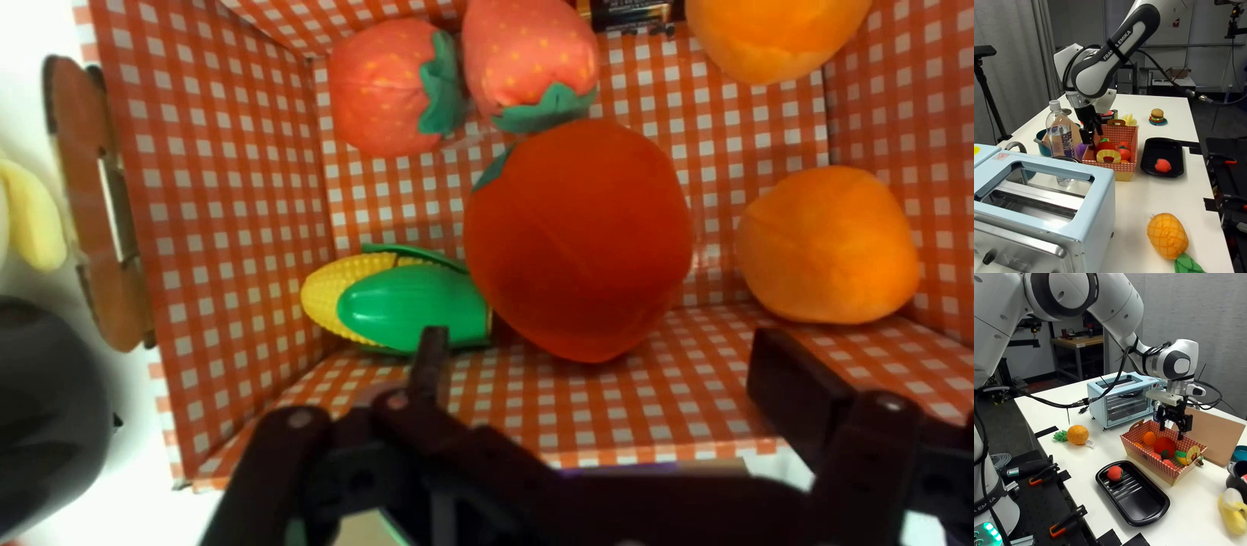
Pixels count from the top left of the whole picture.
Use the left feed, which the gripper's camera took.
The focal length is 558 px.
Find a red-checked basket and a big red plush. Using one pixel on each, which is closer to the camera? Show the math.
Red-checked basket: pixel (229, 189), depth ≈ 19.5 cm
Big red plush: pixel (577, 241), depth ≈ 17.2 cm
Comparison: 17.2 < 19.5
Closer to the camera: big red plush
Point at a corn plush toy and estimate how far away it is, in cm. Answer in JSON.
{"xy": [411, 304], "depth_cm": 20.9}
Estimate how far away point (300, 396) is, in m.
0.205
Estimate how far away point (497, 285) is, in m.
0.184
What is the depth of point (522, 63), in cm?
19.1
